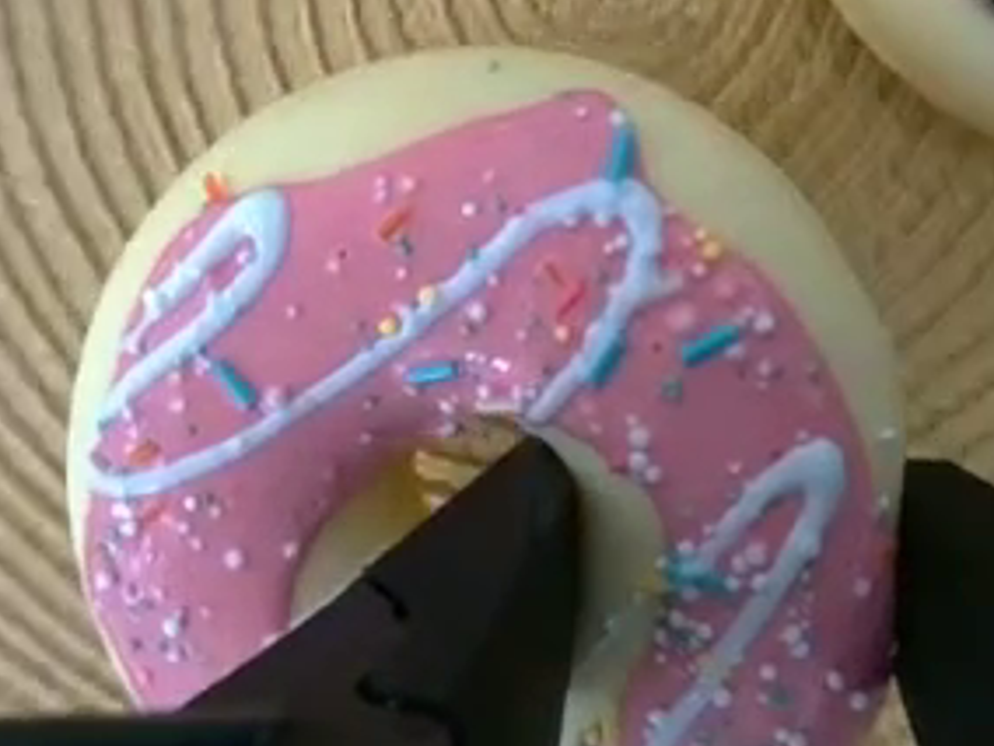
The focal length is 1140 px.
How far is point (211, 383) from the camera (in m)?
0.096
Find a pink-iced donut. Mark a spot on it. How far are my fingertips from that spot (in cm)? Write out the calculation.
Where the fingertips would meet: at (741, 492), depth ≈ 11.0 cm
Pink-iced donut: at (481, 236), depth ≈ 9.0 cm
Forward = object depth - fingertip depth = 9.0 - 11.0 = -2.0 cm
Right of the fingertips ≈ -2.2 cm
Down from the fingertips ≈ -2.4 cm
Straight-line distance = sqrt(forward^2 + right^2 + down^2) = sqrt((-2.0)^2 + (-2.2)^2 + (-2.4)^2) = 3.8 cm
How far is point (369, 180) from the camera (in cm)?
9.2
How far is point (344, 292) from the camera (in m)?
0.093
